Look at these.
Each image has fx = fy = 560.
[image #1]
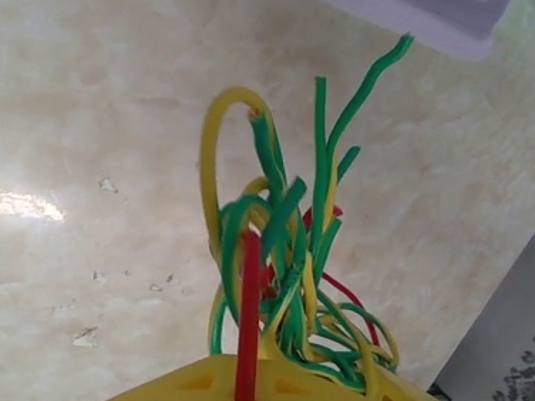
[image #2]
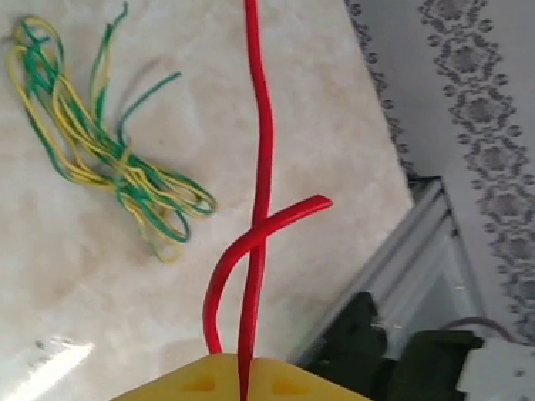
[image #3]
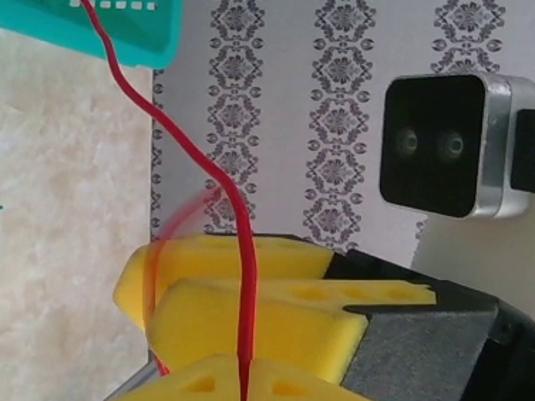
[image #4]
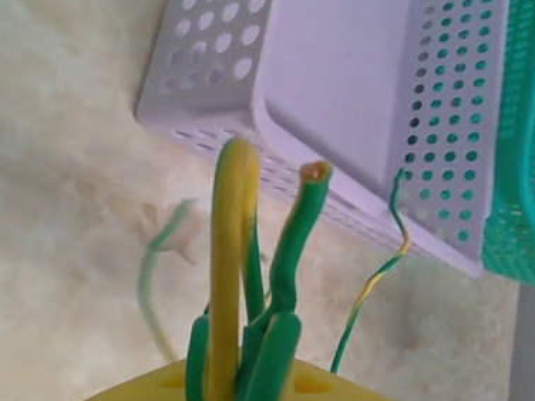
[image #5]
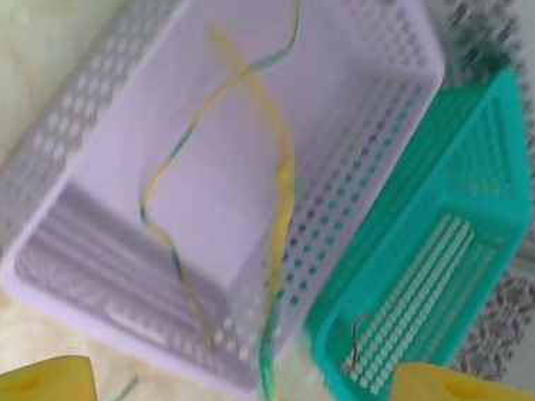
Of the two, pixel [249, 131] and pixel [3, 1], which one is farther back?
pixel [249, 131]
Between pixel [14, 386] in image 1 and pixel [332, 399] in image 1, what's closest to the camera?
pixel [332, 399] in image 1
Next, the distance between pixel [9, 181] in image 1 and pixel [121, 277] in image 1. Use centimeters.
8.7
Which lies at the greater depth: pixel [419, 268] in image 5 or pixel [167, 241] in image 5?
pixel [419, 268] in image 5
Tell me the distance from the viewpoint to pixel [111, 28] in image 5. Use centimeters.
34.6
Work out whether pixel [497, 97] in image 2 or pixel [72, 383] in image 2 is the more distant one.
pixel [497, 97] in image 2
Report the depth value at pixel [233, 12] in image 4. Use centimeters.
22.4
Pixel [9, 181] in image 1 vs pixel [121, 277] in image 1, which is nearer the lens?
pixel [9, 181] in image 1
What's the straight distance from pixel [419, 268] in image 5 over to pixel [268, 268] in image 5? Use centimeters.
29.0
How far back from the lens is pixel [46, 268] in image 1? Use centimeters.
26.7
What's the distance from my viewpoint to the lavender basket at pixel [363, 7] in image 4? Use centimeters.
42.0
